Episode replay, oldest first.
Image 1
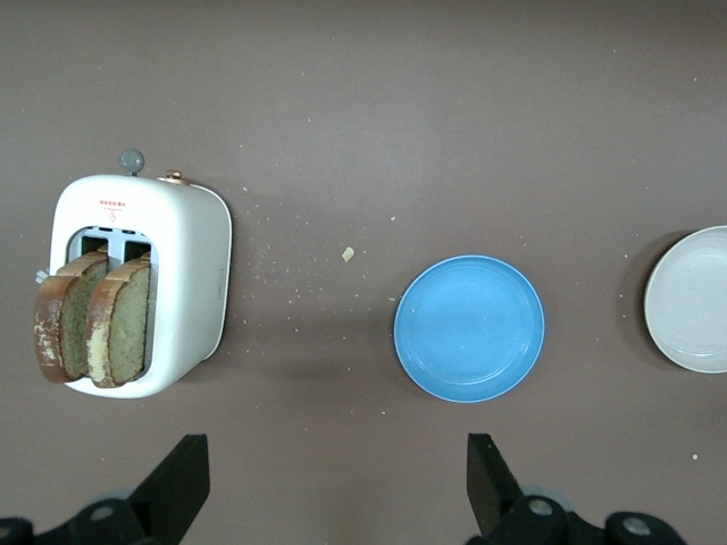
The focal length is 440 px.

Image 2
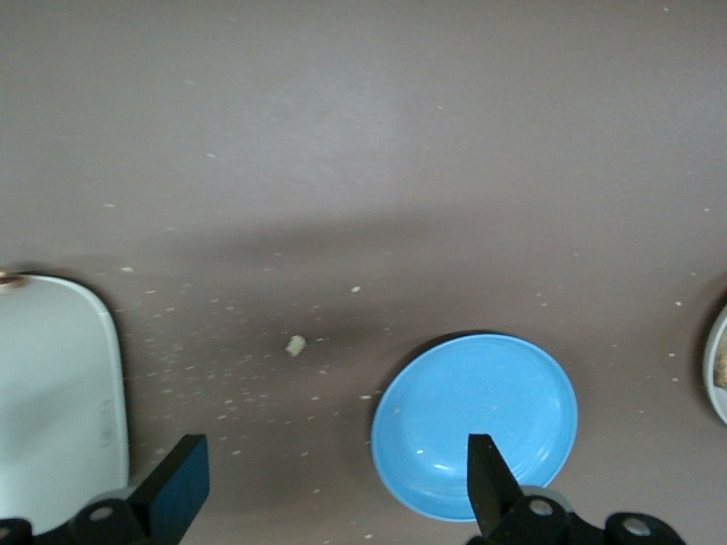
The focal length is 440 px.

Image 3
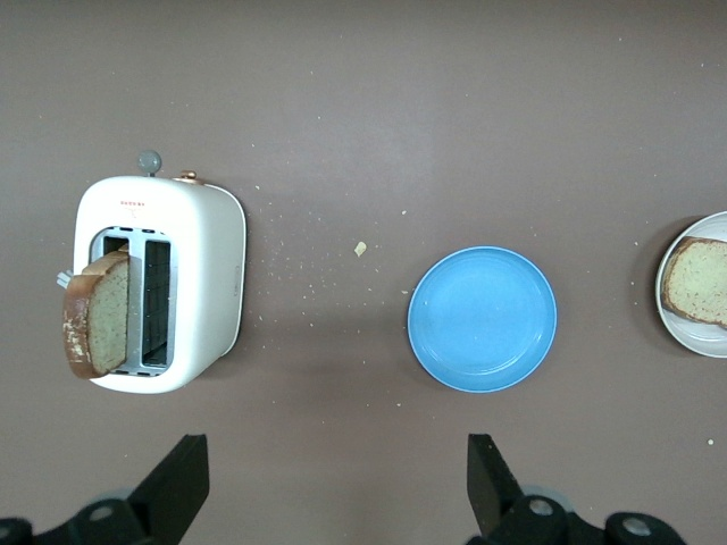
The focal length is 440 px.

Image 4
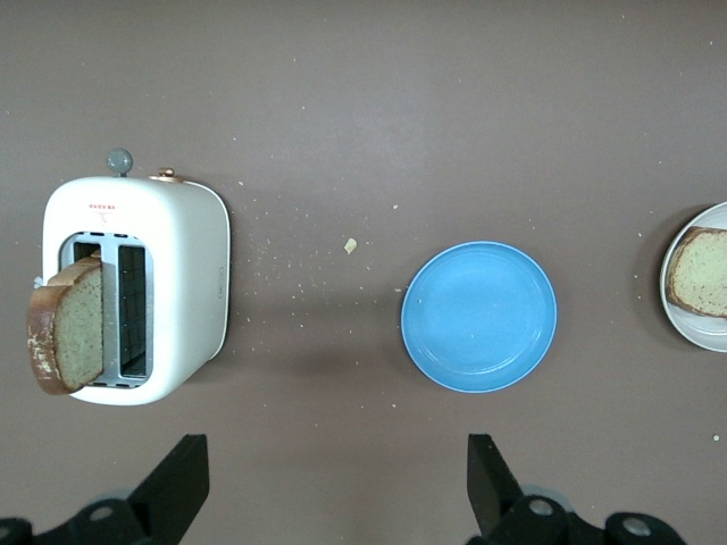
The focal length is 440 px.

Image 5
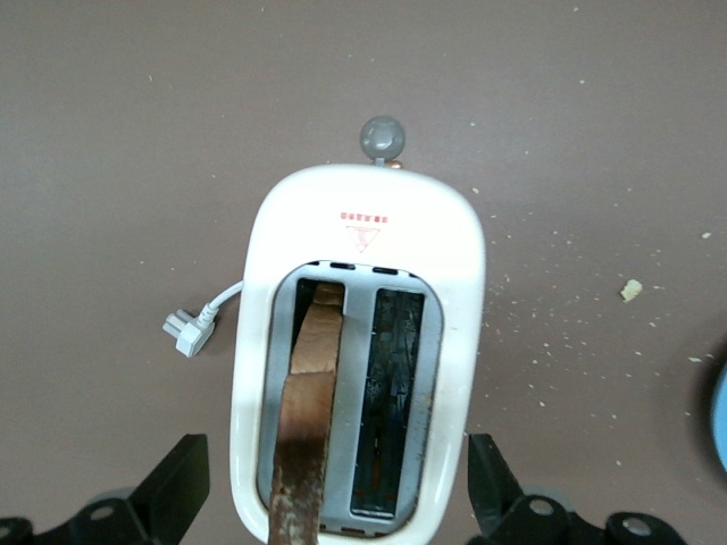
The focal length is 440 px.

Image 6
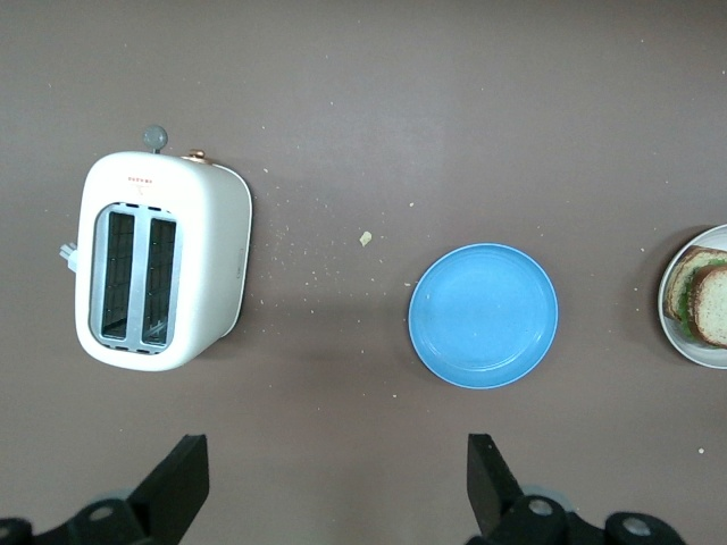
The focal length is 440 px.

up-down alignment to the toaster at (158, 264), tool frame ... 5 cm up
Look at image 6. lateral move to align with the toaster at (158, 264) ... 21 cm left
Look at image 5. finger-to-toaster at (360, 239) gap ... 10 cm
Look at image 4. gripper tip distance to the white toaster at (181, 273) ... 31 cm
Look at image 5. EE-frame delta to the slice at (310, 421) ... 1 cm left; 1 cm up; 0 cm back
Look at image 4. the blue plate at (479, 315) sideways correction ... 16 cm right
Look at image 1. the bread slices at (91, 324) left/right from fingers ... 21 cm left
